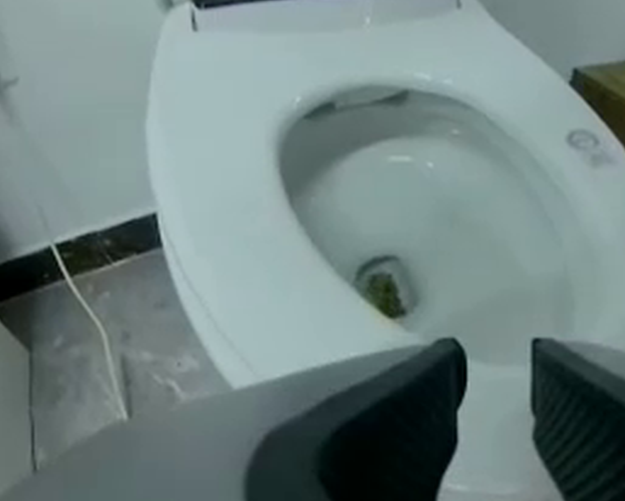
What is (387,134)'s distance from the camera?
0.458 meters

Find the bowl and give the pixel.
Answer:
(463, 205)

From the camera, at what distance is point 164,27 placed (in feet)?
1.105

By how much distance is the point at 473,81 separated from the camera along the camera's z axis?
298mm

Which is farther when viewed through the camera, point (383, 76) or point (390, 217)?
point (390, 217)

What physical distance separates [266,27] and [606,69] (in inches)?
40.27

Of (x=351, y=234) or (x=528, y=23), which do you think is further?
(x=528, y=23)

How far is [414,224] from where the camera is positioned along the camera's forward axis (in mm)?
487

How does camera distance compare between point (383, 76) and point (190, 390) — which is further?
point (190, 390)

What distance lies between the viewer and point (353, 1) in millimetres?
327

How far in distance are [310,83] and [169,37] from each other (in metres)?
0.148

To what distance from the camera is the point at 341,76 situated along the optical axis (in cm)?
31.2

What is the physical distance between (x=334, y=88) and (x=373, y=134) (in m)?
0.157

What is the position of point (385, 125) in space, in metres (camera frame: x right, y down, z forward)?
(0.084, -0.156, 0.444)

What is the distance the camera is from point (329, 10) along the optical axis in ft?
1.076

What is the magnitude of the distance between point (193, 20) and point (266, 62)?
9.5cm

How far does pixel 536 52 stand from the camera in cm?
69.9

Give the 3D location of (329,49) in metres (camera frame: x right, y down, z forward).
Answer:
(0.005, -0.186, 0.325)
